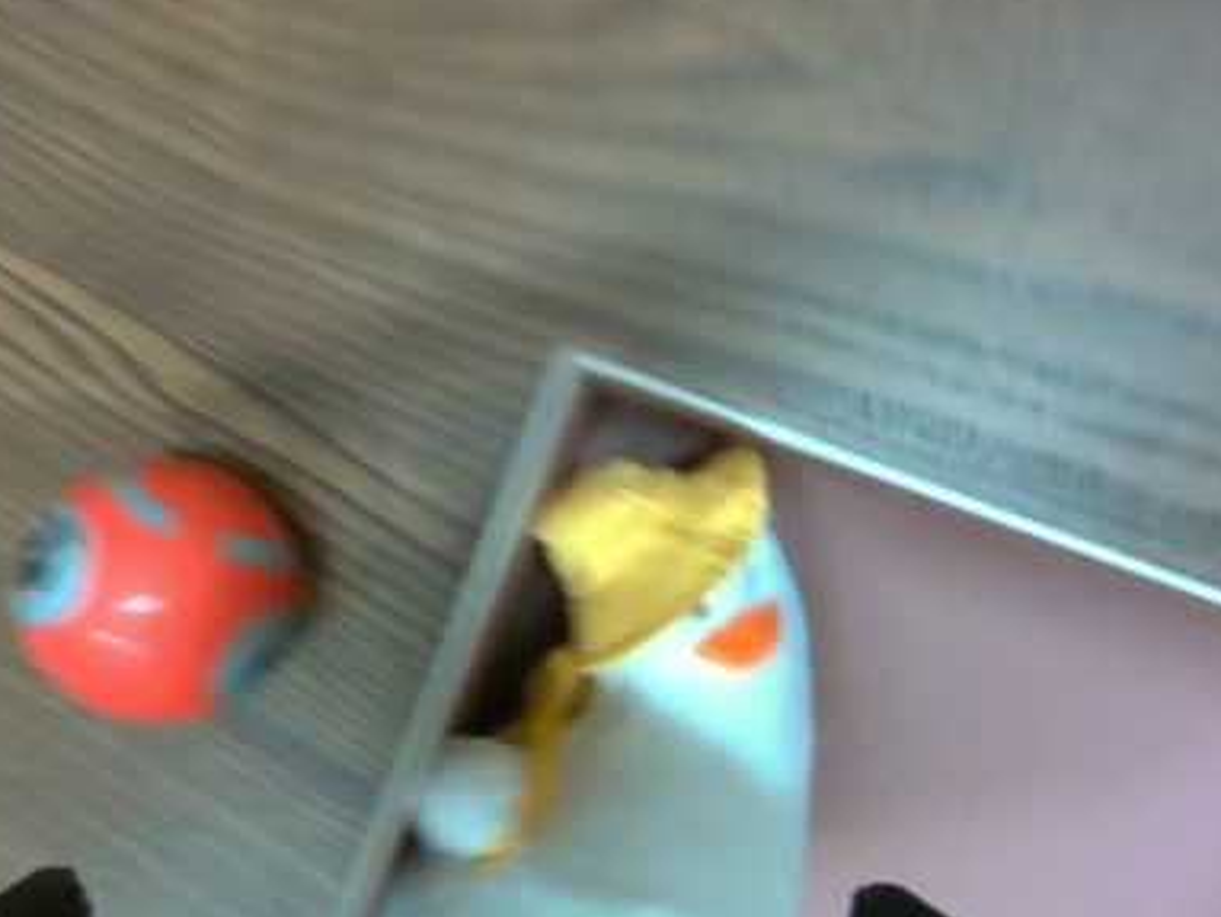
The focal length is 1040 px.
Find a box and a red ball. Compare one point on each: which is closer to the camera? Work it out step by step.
Box: pixel (1142, 771), depth ≈ 22.4 cm
Red ball: pixel (155, 602), depth ≈ 20.3 cm
Compare the depths: 20.3 < 22.4
Closer to the camera: red ball
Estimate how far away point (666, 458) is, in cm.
23.6
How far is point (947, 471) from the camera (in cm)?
22.7
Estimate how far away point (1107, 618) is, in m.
0.223
